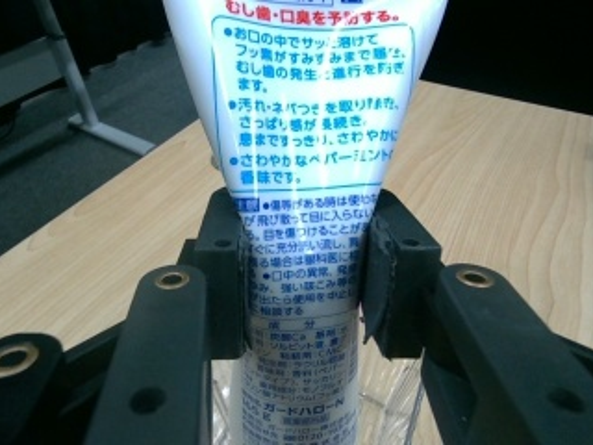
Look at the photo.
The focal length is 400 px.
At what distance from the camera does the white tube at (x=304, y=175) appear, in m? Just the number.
0.087

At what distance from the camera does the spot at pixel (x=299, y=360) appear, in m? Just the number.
0.098

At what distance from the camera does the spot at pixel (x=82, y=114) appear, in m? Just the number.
1.570

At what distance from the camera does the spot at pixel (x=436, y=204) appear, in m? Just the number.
0.347

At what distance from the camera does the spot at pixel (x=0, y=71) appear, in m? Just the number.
1.296

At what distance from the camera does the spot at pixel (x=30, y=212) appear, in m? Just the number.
1.288

